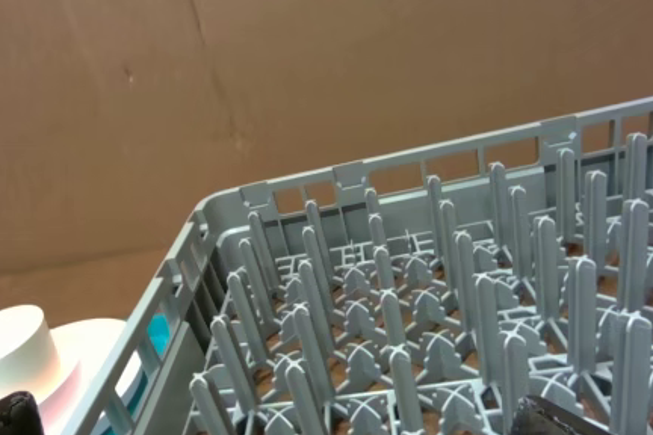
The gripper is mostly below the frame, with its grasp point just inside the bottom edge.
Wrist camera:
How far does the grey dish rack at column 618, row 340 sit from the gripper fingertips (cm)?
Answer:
Distance from the claw tips to the grey dish rack is estimated at 21.2 centimeters.
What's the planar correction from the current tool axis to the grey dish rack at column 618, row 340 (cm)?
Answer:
To center the grey dish rack at column 618, row 340 on the tool axis, the gripper moves 16.2 centimeters right and 6.7 centimeters down.
